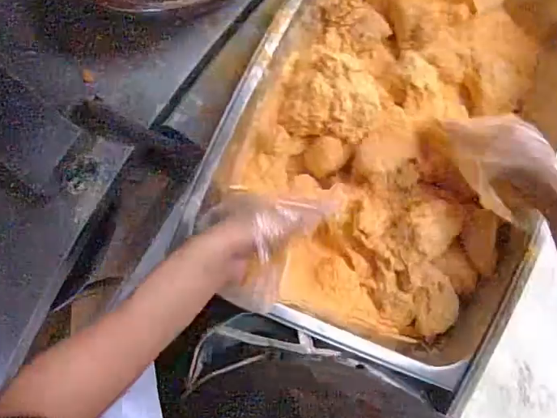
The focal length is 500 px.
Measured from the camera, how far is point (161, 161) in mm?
582

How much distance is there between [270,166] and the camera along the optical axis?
554 millimetres

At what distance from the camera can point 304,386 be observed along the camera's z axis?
0.397 m

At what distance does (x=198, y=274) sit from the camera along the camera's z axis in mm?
384

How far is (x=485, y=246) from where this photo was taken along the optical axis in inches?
19.44

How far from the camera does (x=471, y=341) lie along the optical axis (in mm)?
460

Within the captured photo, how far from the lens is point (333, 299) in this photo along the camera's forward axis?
1.692 feet

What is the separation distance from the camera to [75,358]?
0.326m

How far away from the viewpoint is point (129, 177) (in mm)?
571
